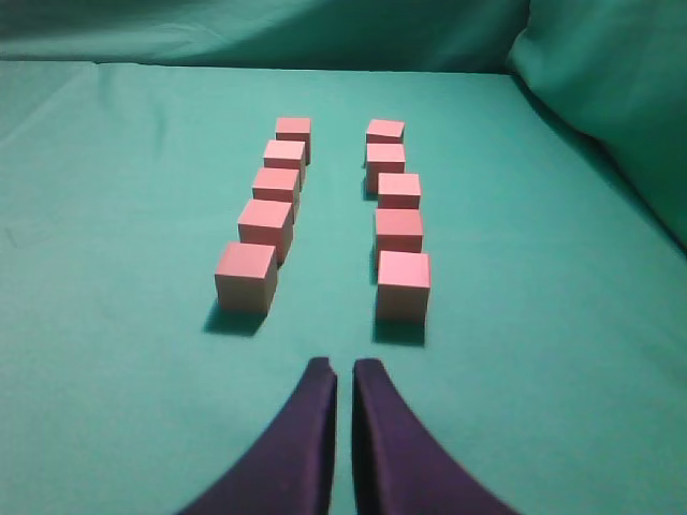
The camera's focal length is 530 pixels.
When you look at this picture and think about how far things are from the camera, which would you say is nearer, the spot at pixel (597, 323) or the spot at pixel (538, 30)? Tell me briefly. The nearer one is the spot at pixel (597, 323).
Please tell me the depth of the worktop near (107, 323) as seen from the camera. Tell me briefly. That's 0.302 m.
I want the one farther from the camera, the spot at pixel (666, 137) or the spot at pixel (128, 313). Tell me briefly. The farther one is the spot at pixel (666, 137).
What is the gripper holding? The gripper isn't holding anything.
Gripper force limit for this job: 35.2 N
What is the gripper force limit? The gripper force limit is 35.2 N.
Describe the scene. Ten pinkish-red blocks stand in two rows of five on a plain green surface. The rows run away from the camera with a gap between them. Two dark gripper fingers reach in from the bottom edge.
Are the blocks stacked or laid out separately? The blocks are laid out separately, with none stacked on another.
